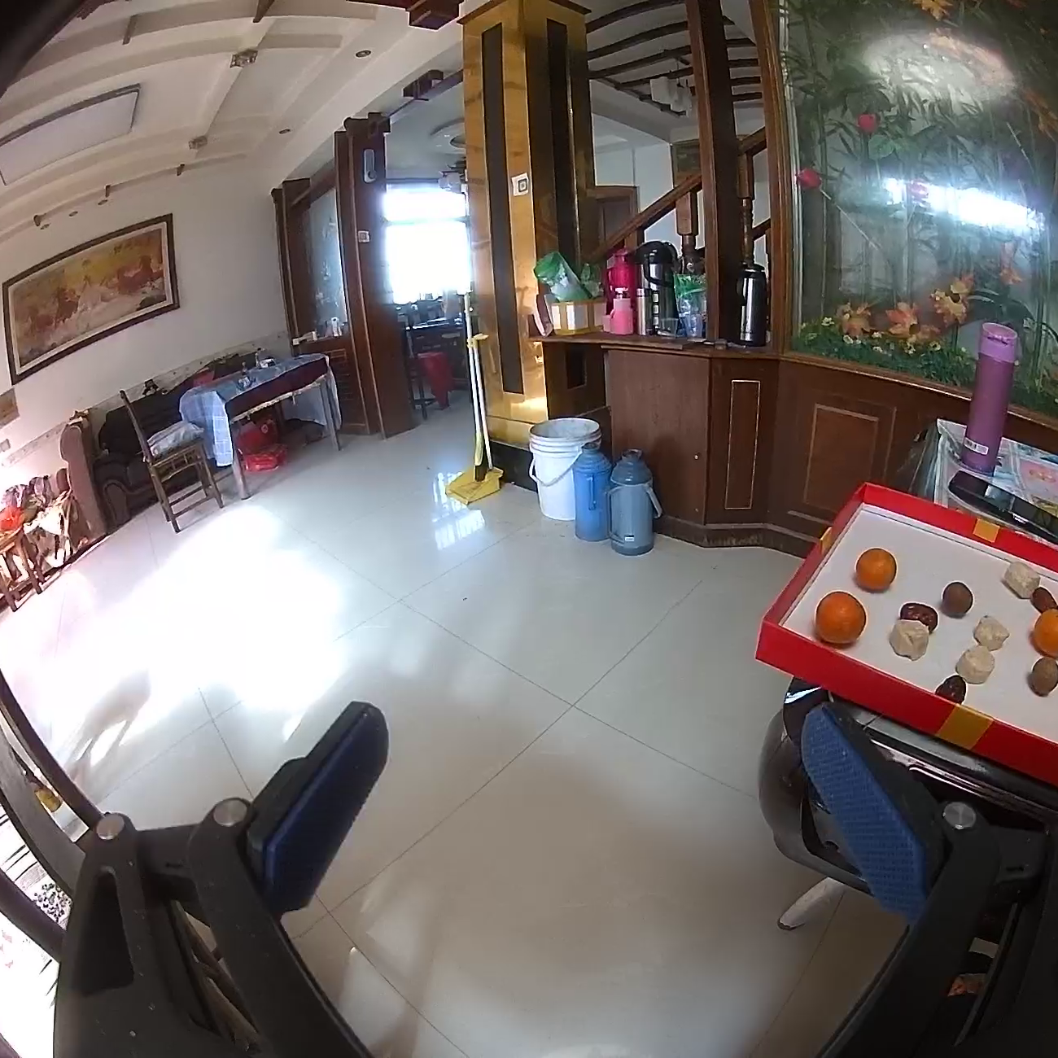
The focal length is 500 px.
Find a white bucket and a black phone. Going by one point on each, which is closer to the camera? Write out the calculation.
White bucket: at (557, 442), depth ≈ 193.6 cm
Black phone: at (973, 490), depth ≈ 48.4 cm
Depths: 48.4 < 193.6
Answer: black phone
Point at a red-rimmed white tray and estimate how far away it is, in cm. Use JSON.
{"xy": [991, 725], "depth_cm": 18.7}
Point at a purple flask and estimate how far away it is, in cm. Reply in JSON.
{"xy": [996, 361], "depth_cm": 49.8}
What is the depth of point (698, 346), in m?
1.566
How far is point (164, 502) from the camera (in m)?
2.335
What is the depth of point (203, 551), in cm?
210.4
